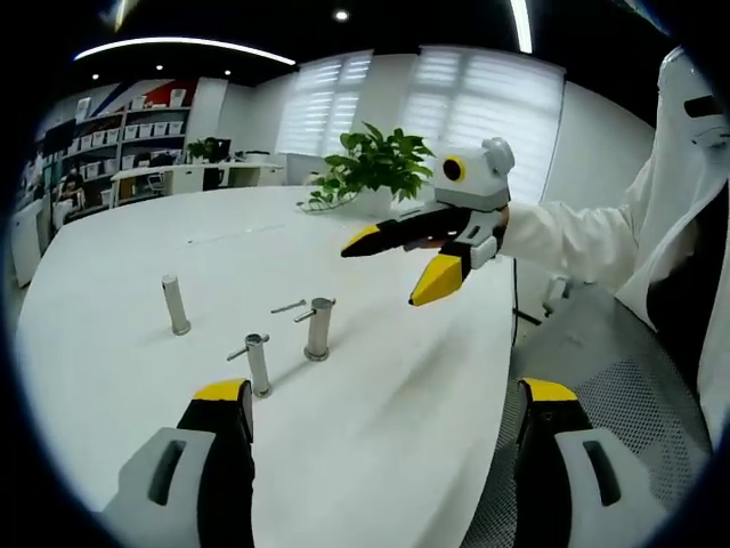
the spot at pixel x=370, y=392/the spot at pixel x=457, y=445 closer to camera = The spot at pixel x=457, y=445
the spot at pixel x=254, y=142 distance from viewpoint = 3.7 metres
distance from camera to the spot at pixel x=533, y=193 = 1.9 metres
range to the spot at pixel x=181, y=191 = 1.8 metres
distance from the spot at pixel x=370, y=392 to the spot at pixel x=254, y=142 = 5.1 metres
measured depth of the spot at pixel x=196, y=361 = 0.2 metres
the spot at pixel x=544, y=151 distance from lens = 1.7 metres
